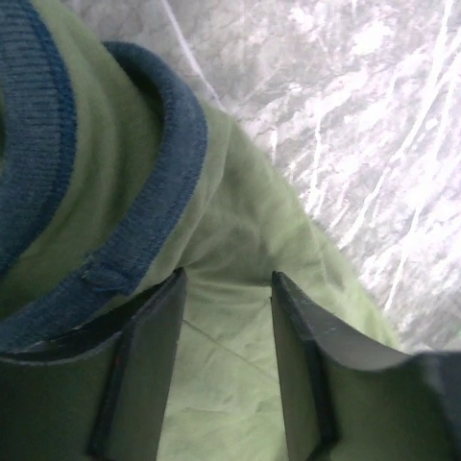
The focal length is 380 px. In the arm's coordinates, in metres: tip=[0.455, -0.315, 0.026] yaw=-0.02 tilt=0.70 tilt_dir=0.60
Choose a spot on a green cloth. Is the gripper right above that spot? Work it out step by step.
Green cloth: pixel (244, 230)
Where the gripper would land: (223, 276)
Error right in the picture ~ 0.010 m
Error up in the picture ~ 0.018 m
Picture right, in the arm's axes = (cos(yaw), sin(yaw)) = (cos(-0.02), sin(-0.02)) = (1.000, -0.020)
Picture up, in the arm's axes = (-sin(yaw), cos(yaw)) = (0.020, 1.000)
Move = error right * picture right + error up * picture up = 0.010 * (1.000, -0.020) + 0.018 * (0.020, 1.000) = (0.010, 0.018) m
New position = tip + move = (0.455, -0.315) + (0.010, 0.018) = (0.465, -0.297) m
Distance to move = sqrt(0.010**2 + 0.018**2) = 0.021 m
Lined up (within 0.02 m)? 0.021 >= 0.02, so no
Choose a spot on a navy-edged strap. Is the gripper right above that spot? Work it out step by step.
Navy-edged strap: pixel (17, 38)
Where the gripper would land: (223, 276)
Error right in the picture ~ -0.054 m
Error up in the picture ~ 0.085 m
Picture right, in the arm's axes = (cos(yaw), sin(yaw)) = (cos(-0.02), sin(-0.02)) = (1.000, -0.020)
Picture up, in the arm's axes = (-sin(yaw), cos(yaw)) = (0.020, 1.000)
Move = error right * picture right + error up * picture up = -0.054 * (1.000, -0.020) + 0.085 * (0.020, 1.000) = (-0.052, 0.086) m
New position = tip + move = (0.455, -0.315) + (-0.052, 0.086) = (0.403, -0.229) m
Distance to move = sqrt((-0.052)**2 + 0.086**2) = 0.100 m
Lined up (within 0.02 m)? 0.100 >= 0.02, so no
